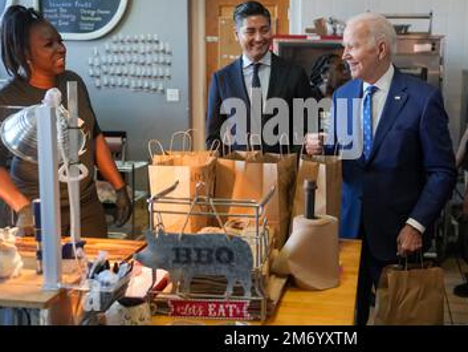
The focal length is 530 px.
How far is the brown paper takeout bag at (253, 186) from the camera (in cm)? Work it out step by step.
Opposite edges: (273, 153), (274, 247)
Real span ≈ 28.8 cm
Span in pixels = sqrt((274 - 273)^2 + (247 - 153)^2) = 94 px
Distance from the camera = focal length * real span / span in pixels = 530 * 28.8 / 94 = 162.4 cm
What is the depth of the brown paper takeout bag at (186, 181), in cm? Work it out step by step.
Opposite edges: (182, 131), (182, 232)
Real span ≈ 29.3 cm
Span in pixels = 232 - 131 = 101 px
Distance from the camera = focal length * real span / span in pixels = 530 * 29.3 / 101 = 153.8 cm
